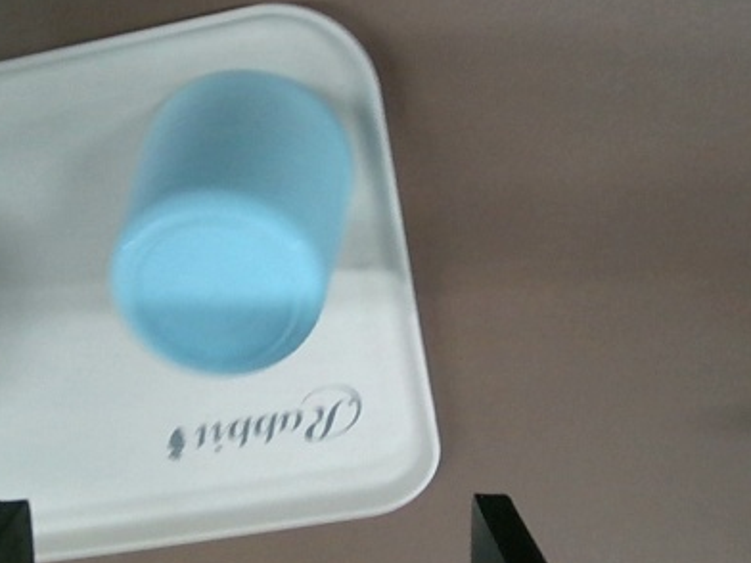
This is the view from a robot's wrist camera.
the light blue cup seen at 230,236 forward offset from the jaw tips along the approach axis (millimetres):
12
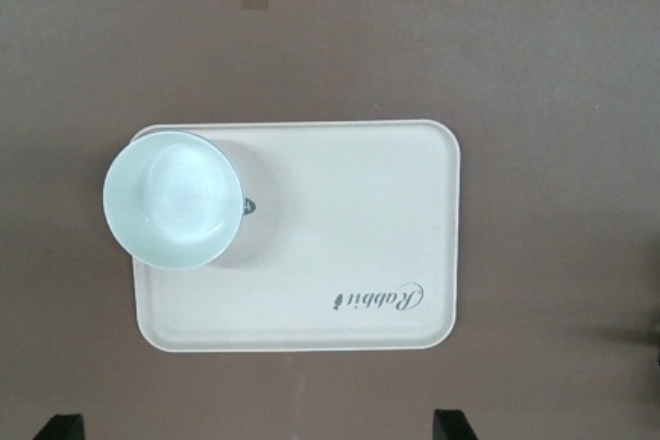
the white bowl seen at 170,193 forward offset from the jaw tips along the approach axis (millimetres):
375
